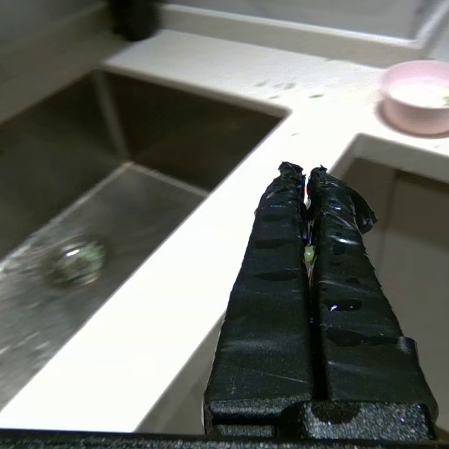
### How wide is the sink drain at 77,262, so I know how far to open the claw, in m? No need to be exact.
0.09 meters

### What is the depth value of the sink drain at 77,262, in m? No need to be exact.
0.71 meters

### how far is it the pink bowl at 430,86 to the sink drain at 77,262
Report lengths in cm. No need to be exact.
60 centimeters

